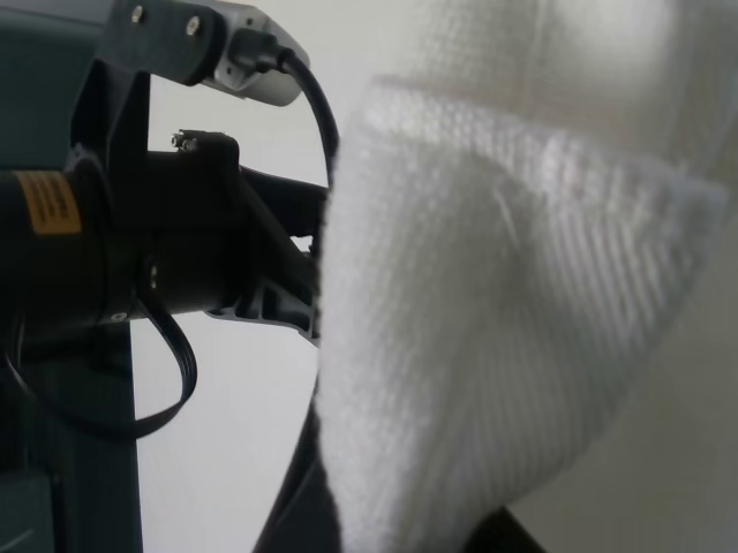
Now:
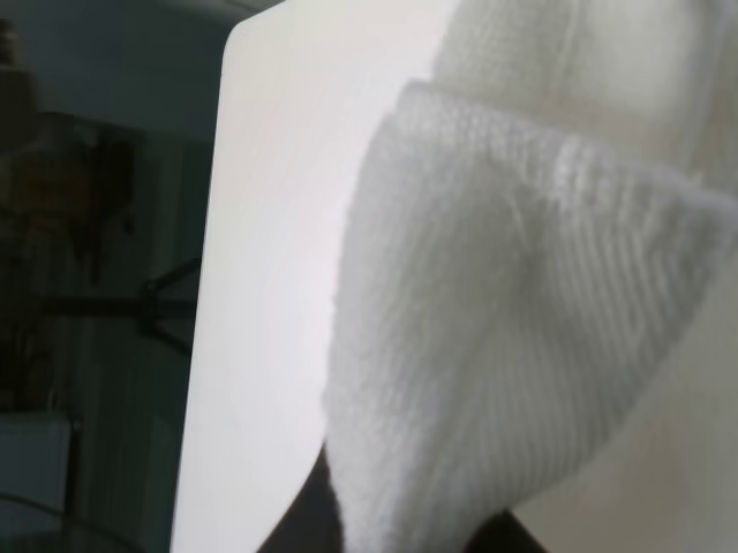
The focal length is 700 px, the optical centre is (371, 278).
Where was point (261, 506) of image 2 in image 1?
[215, 515]
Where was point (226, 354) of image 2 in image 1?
[163, 374]
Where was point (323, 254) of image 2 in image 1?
hidden
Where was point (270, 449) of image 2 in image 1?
[215, 458]
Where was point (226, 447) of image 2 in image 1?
[176, 465]
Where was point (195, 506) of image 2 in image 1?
[157, 528]
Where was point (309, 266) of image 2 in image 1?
hidden
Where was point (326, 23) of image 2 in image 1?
hidden
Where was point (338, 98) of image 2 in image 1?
[223, 107]
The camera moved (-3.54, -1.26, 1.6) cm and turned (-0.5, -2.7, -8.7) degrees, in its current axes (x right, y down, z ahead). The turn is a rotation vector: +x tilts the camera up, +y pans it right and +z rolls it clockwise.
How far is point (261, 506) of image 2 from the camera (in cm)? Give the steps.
In image 1: (215, 515)
Lens distortion: small
With the camera's turn undone = (215, 515) rotated by (0.5, 2.7, 8.7) degrees = (217, 482)
Shift in x = 217 - 261 = -44 px
Pixels from centre = 217 - 371 = -154 px
Depth = (focal length · move right - pixels from centre · move ahead) / shift = (700 · (-3.54) - (-154) · 1.6) / (-44) = (-2478 - (-246.4)) / (-44) = -2231.6 / (-44) = 50.7 cm
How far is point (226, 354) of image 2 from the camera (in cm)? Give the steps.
In image 1: (163, 374)
Lens distortion: small
With the camera's turn undone = (163, 374) rotated by (0.5, 2.7, 8.7) degrees = (187, 337)
Shift in x = 187 - 226 = -39 px
Pixels from centre = 187 - 371 = -184 px
Depth = (focal length · move right - pixels from centre · move ahead) / shift = (700 · (-3.54) - (-184) · 1.6) / (-39) = (-2478 - (-294.4)) / (-39) = -2183.6 / (-39) = 56.0 cm
